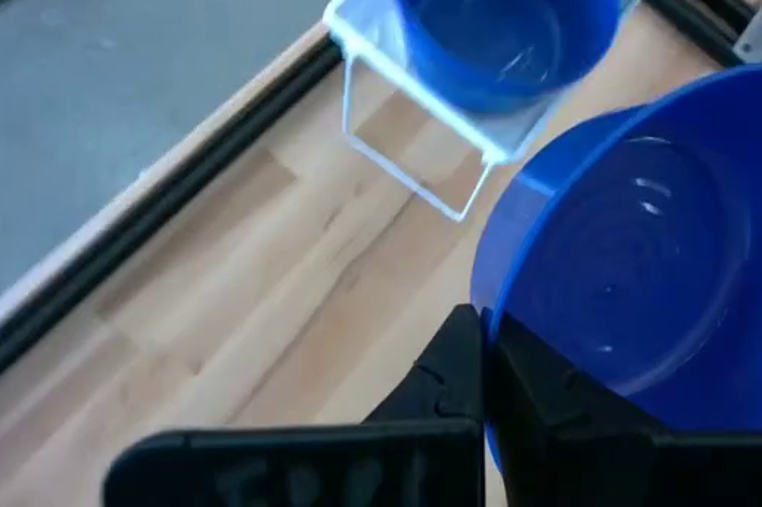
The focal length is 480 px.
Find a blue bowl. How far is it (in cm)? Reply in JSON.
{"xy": [507, 36], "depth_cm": 28.2}
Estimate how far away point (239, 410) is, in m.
0.347
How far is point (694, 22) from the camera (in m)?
0.504
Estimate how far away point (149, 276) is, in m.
0.357
